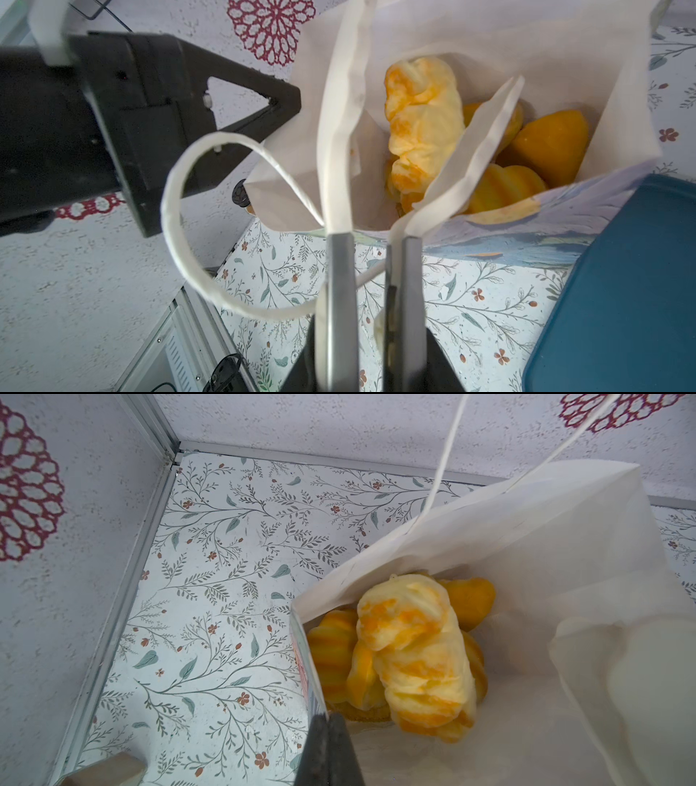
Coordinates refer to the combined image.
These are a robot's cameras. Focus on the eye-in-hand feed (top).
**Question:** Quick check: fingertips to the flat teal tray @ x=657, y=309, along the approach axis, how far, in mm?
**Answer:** roughly 111 millimetres

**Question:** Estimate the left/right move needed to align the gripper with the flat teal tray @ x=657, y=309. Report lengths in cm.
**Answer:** right by 26.8 centimetres

